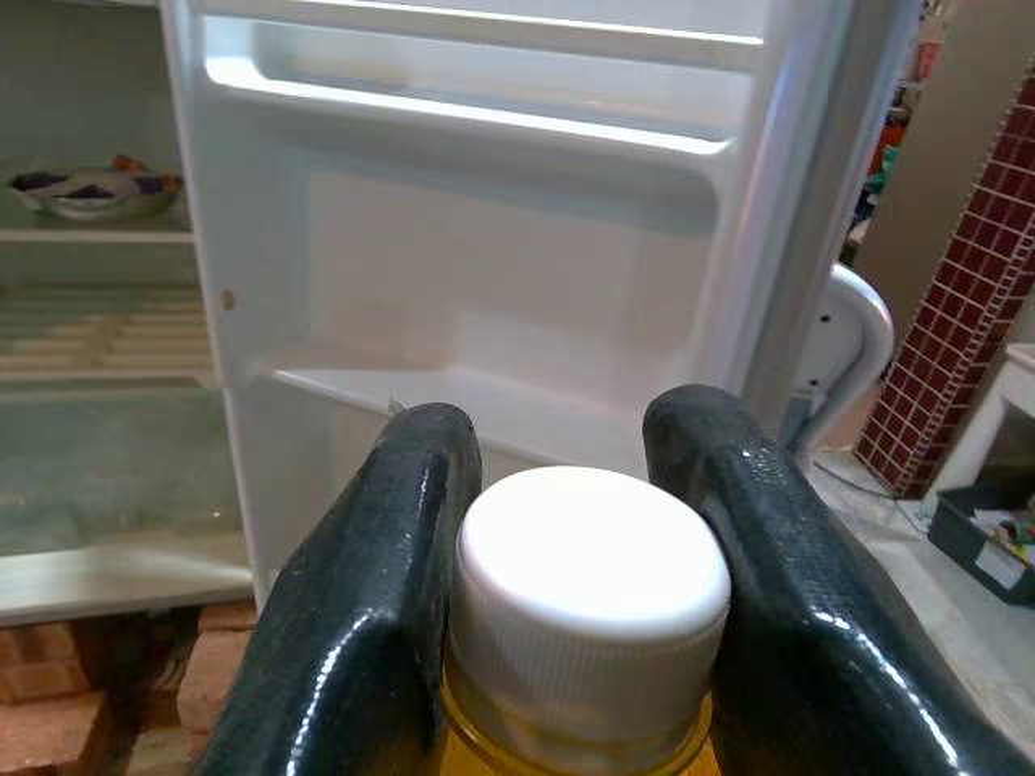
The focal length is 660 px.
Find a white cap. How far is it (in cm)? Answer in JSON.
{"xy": [591, 605], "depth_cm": 6.0}
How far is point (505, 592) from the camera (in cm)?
6.2
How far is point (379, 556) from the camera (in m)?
0.062
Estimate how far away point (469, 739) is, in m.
0.067
